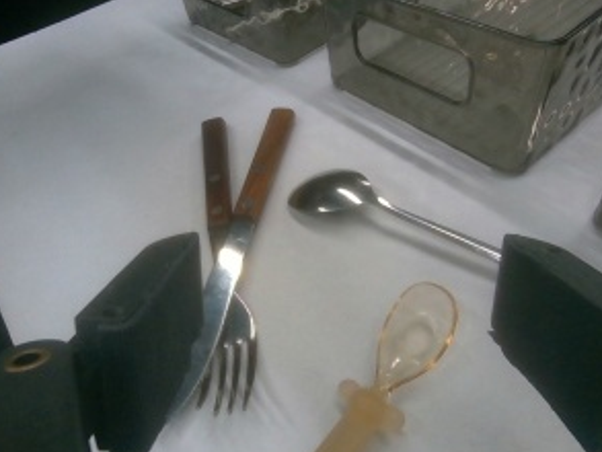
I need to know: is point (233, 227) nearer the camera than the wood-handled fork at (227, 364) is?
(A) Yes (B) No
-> B
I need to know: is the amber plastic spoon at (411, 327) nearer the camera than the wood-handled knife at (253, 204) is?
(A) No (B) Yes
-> B
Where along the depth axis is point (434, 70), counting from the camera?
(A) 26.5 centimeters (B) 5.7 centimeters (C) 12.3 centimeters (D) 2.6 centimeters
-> A
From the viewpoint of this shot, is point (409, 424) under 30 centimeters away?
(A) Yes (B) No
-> A
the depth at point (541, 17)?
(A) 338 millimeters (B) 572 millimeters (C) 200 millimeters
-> A
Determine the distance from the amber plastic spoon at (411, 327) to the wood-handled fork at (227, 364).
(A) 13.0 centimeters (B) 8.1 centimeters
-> B
